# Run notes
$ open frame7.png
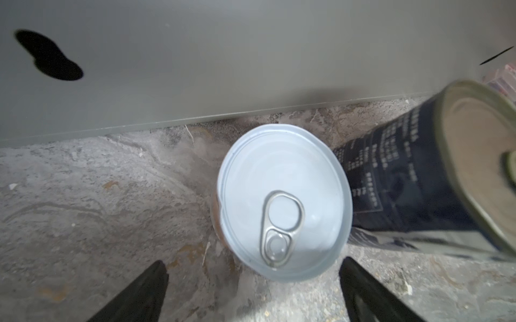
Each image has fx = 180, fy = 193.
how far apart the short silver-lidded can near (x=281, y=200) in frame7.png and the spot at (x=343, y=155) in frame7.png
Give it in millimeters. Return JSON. {"estimate_mm": 62}
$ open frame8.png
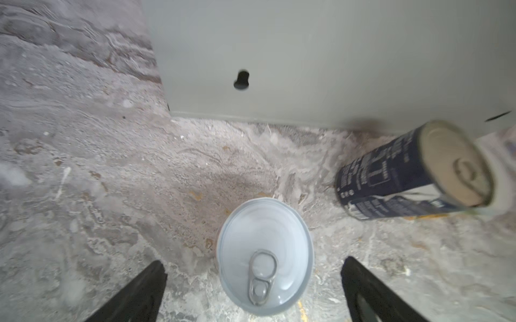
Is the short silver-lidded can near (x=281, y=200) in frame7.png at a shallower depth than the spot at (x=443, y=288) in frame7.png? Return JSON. {"estimate": true}
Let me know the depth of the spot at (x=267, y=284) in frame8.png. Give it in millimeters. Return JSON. {"estimate_mm": 129}
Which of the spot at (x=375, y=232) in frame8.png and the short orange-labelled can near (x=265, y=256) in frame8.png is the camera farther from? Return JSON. {"estimate": "spot at (x=375, y=232) in frame8.png"}
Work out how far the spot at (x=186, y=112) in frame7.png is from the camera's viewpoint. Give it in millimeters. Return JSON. {"estimate_mm": 134}
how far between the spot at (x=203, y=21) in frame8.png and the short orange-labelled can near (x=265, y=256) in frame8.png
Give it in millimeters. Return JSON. {"estimate_mm": 160}
